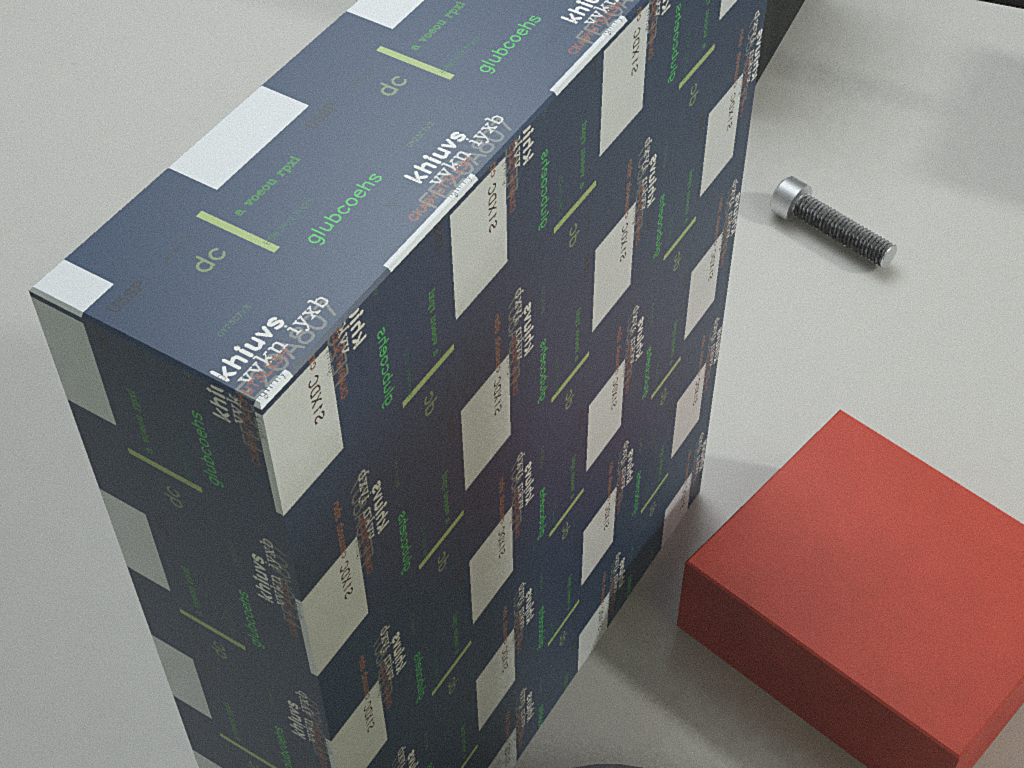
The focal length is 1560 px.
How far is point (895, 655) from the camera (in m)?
0.52
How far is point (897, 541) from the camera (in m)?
0.54
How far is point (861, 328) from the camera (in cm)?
66.8
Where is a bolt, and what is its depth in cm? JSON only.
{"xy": [829, 221], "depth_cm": 69.2}
